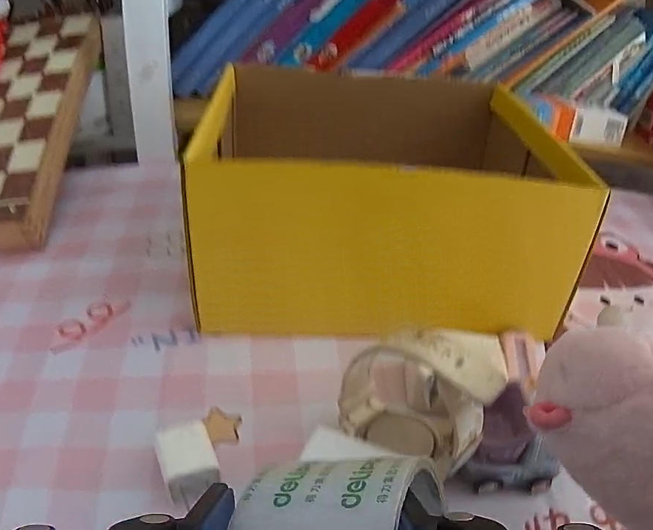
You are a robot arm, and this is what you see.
Input: How far does the camera sit from the open yellow box @ (383, 235)? A rough figure will do. Spell it out.
Output: two hundred ninety-eight millimetres
Input: Which is at less depth: the point at (506, 233) or the point at (233, 466)?
Output: the point at (233, 466)
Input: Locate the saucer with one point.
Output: no saucer in view
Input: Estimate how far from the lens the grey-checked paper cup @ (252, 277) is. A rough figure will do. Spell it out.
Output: not in view
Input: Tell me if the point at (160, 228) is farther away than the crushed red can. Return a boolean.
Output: not in the image
